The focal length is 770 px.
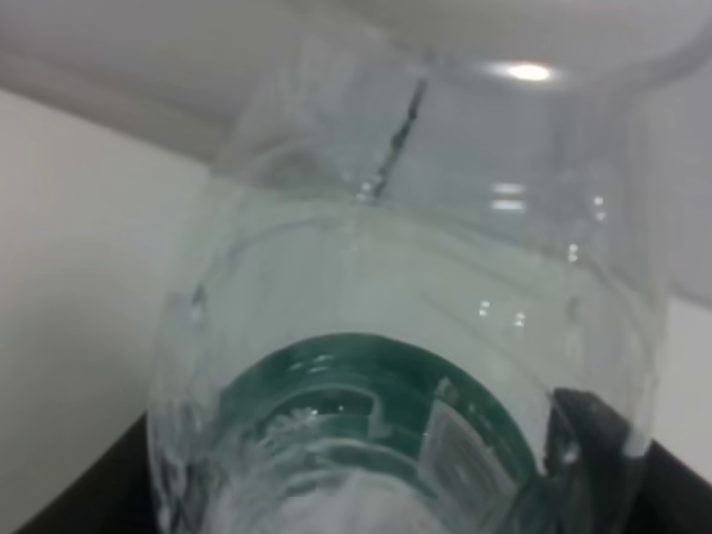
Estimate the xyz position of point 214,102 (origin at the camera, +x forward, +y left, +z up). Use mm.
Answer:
(344, 62, 73)

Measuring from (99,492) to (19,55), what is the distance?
12.23 inches

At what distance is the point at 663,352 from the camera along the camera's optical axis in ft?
1.085

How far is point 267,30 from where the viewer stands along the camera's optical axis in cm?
31.4

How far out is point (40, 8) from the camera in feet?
1.103

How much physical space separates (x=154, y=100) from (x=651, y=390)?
0.809 ft

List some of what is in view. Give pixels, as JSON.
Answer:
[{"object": "bottle", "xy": [421, 349]}]

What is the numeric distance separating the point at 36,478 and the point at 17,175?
0.434 ft

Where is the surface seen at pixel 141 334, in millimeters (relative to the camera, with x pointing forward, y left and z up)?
(274, 76, -24)

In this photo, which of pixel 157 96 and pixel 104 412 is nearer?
pixel 104 412

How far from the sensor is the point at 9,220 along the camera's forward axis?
0.295m

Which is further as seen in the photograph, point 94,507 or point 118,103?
point 118,103

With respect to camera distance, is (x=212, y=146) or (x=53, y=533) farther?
(x=212, y=146)

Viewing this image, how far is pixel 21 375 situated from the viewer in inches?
9.96

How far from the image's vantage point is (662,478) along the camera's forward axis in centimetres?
9.4

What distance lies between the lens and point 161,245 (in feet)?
0.995

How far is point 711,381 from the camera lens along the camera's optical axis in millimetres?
328

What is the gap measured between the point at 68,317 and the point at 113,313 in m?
0.015
